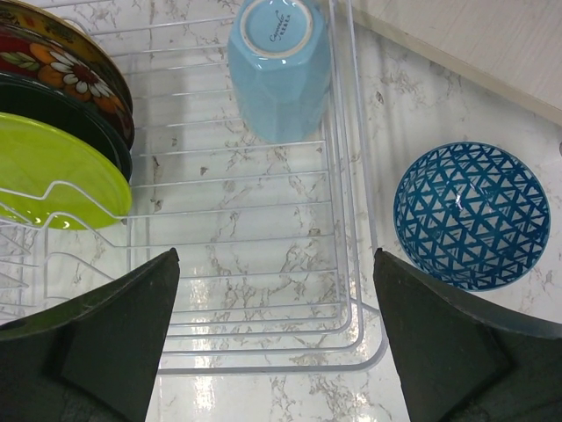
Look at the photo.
between the surface at <166, 88> and the blue patterned bowl which is further from camera
the surface at <166, 88>
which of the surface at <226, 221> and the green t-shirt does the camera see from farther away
no green t-shirt in this image
The surface at <302, 309> closer than the black plate? Answer yes or no.
no
Say the depth of the surface at <169, 275>.
13.8 cm
